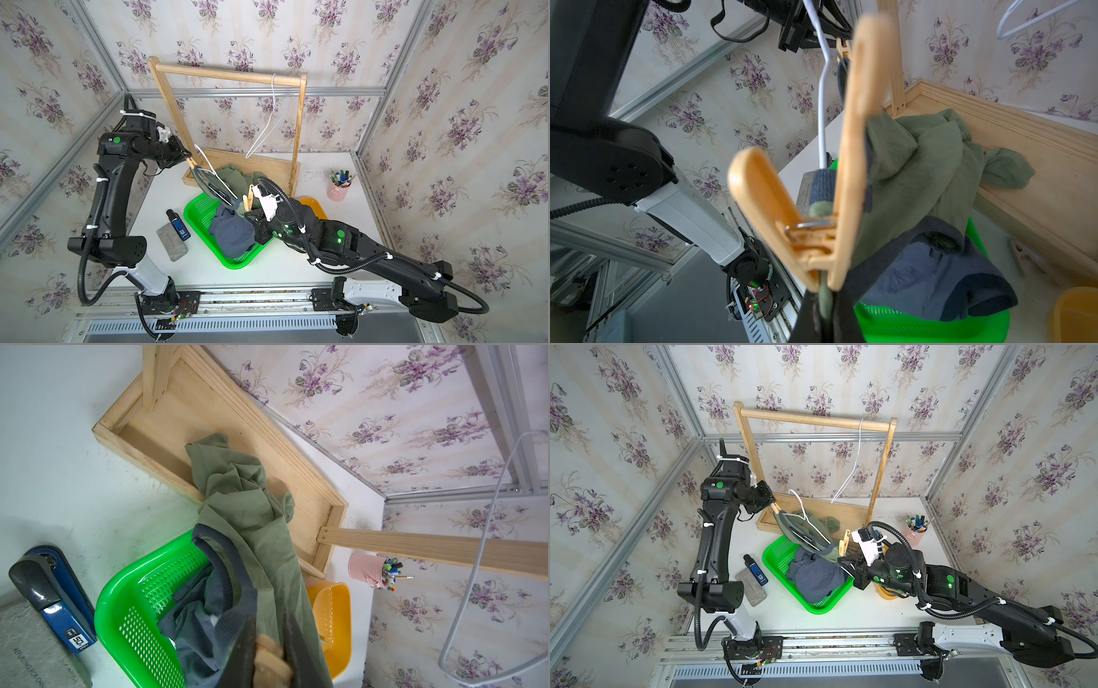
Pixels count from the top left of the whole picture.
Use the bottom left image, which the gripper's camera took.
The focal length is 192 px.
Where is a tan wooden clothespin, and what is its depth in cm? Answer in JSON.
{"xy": [271, 656], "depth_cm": 6.8}
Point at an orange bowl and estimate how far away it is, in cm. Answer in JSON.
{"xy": [335, 617], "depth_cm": 61.1}
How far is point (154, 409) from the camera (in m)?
0.357
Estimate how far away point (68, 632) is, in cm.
26.6
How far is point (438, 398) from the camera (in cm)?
41.2
